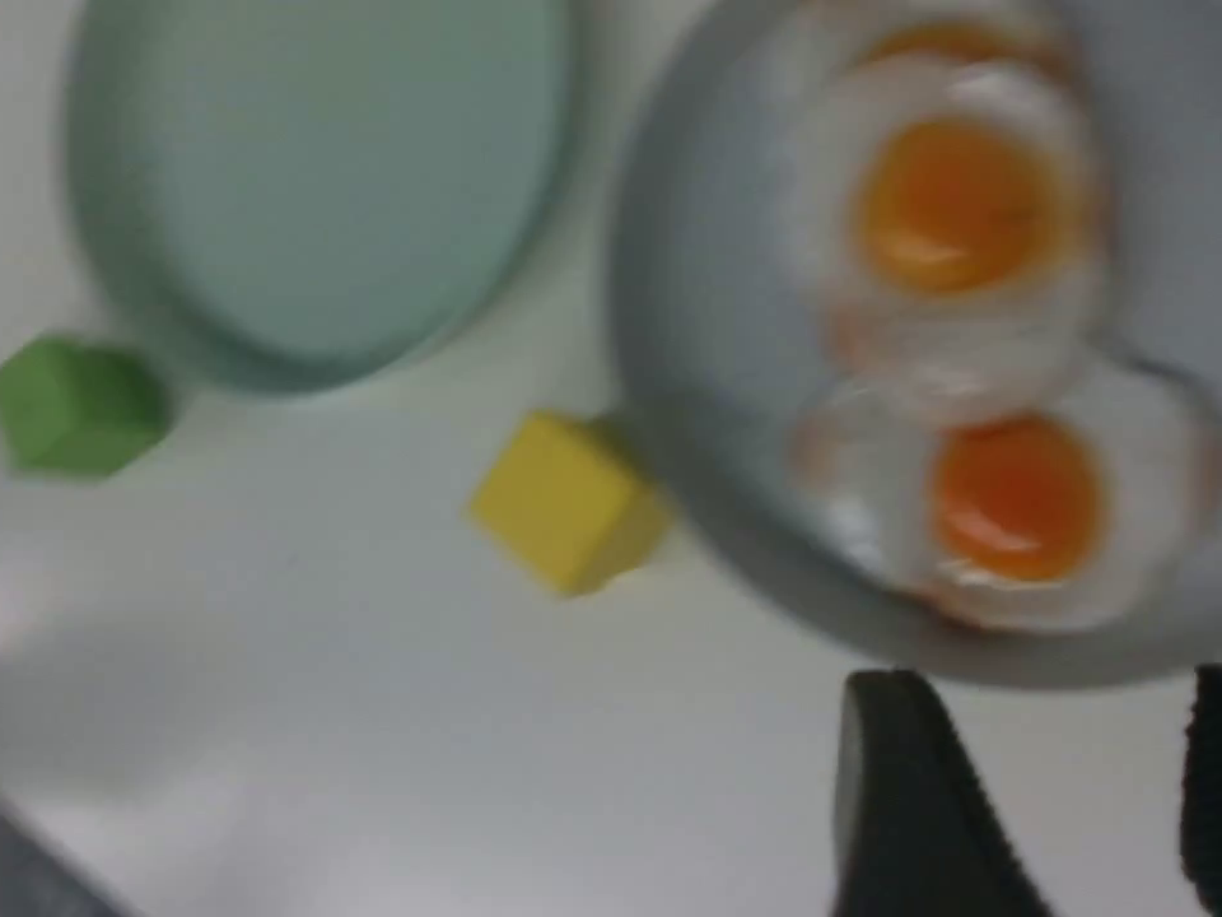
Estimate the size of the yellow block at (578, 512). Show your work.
Actual size ≈ 4.5 cm
Edges: (506, 447), (639, 566)
Size in pixels = √((639 − 506)² + (566 − 447)²) = 178 px
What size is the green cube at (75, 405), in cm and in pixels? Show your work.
Actual size ≈ 5.0 cm
Edges: (35, 342), (116, 471)
Size in pixels = √((116 − 35)² + (471 − 342)²) = 152 px
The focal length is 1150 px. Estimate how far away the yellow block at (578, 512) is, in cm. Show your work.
Depth = focal length × actual size / size in pixels = 1150 × 4.5 / 178 = 29.1 cm
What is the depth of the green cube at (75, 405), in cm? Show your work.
Depth = focal length × actual size / size in pixels = 1150 × 5.0 / 152 = 37.8 cm
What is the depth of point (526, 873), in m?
0.32
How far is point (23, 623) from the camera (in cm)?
40.9
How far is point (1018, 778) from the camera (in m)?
0.26
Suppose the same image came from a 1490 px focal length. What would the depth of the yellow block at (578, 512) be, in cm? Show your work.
Depth = focal length × actual size / size in pixels = 1490 × 4.5 / 178 = 37.7 cm
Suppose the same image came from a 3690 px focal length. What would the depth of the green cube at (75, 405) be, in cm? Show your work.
Depth = focal length × actual size / size in pixels = 3690 × 5.0 / 152 = 121.4 cm
